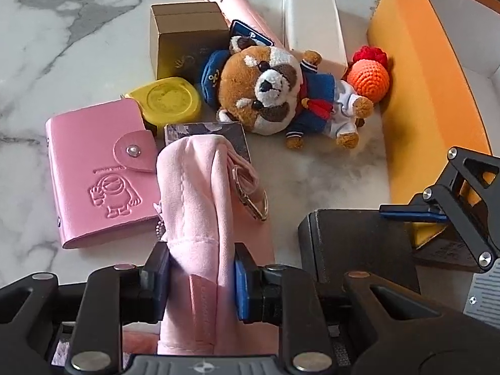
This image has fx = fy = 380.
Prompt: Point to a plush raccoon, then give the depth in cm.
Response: (277,86), 26 centimeters

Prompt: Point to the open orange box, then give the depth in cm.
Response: (429,66), 24 centimeters

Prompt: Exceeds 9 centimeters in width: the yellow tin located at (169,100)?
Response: no

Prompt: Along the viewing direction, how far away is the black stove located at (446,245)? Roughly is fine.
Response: no black stove in this image

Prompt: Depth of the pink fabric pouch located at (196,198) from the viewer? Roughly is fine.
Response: 14 centimeters

